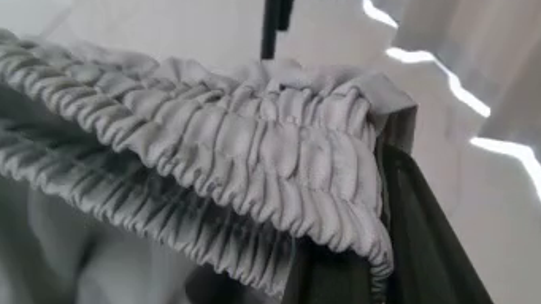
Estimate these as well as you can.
- which one closer to camera, the surface at (x=368, y=57) or the surface at (x=479, y=179)?
- The surface at (x=479, y=179) is in front.
- Find the depth of the surface at (x=532, y=133). Roughly is fine.
- That's 4 ft.
- Which is closest to the camera between the surface at (x=360, y=40) and the surface at (x=530, y=159)?
- Pretty sure it's the surface at (x=530, y=159).
- What's the camera depth reading for the surface at (x=249, y=10)? Roughly is fine.
- Maybe 5 ft.
- How far apart, point to point, are the surface at (x=530, y=159) and the surface at (x=249, y=10)? Roughly is fine.
- Approximately 3 ft.
- what depth is the surface at (x=362, y=53) at
Roughly is fine.
- Estimated at 5 ft.
